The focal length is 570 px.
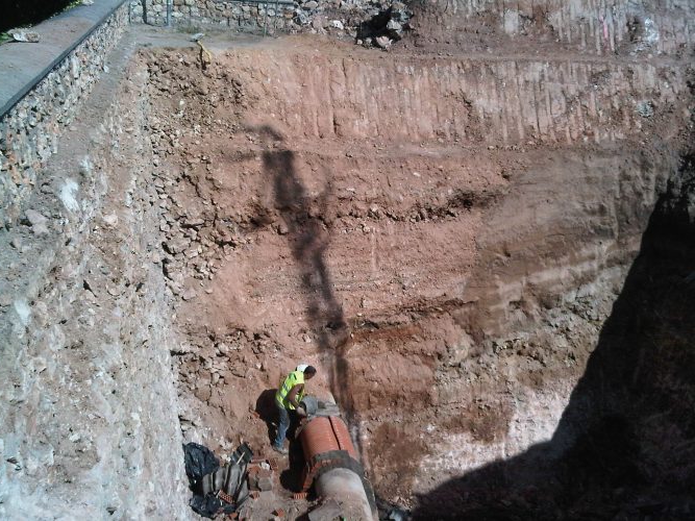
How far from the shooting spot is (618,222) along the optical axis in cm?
932

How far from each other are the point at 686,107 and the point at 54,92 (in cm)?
951

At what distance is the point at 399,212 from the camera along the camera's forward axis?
8.50 m

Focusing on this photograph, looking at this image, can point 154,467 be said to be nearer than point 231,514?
Yes

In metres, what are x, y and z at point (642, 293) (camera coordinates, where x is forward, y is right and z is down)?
(9.45, 4.90, 0.55)

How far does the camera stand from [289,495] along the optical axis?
706cm

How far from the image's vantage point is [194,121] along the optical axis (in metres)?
7.88

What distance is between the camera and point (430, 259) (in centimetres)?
868

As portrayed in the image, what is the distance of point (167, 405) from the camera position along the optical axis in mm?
6513

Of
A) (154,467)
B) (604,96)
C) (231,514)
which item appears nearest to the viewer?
(154,467)

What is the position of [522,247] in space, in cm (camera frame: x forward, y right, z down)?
(901, 277, -21)

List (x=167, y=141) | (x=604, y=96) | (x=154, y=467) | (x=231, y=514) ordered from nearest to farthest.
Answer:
(x=154, y=467), (x=231, y=514), (x=167, y=141), (x=604, y=96)

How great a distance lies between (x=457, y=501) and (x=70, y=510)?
20.6 ft

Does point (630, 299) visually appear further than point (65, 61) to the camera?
Yes

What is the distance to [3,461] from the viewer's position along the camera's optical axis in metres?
3.20

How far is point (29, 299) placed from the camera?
3.80 m

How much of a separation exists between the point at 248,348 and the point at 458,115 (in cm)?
483

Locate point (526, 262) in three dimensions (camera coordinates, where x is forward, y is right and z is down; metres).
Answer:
(9.08, 2.86, 0.02)

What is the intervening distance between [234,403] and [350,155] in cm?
384

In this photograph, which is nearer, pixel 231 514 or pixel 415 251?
pixel 231 514

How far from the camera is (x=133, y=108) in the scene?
7115 mm

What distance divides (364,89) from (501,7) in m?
3.03

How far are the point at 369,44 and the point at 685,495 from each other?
8.63m
